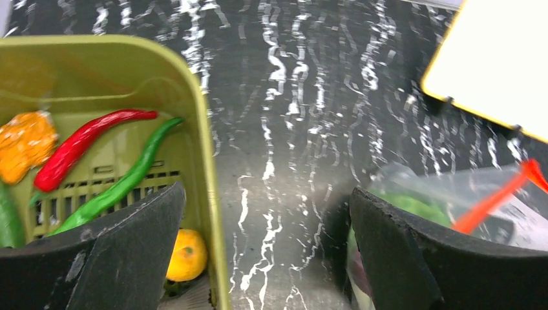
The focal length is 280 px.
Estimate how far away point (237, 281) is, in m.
0.383
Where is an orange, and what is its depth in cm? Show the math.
Pixel: (189, 256)
Edges: (183, 281), (196, 231)
Size in the image = sqrt((196 - 183)^2 + (281 - 231)^2) = 52 px
True size ≈ 5.4 cm
Depth = focal length * true size / size in the image = 280 * 5.4 / 52 = 29.1 cm
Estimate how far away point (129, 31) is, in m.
0.423
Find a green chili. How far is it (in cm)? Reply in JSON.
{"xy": [111, 196], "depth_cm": 32.5}
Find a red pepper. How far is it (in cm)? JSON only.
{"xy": [53, 171], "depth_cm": 31.6}
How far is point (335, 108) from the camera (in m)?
0.467
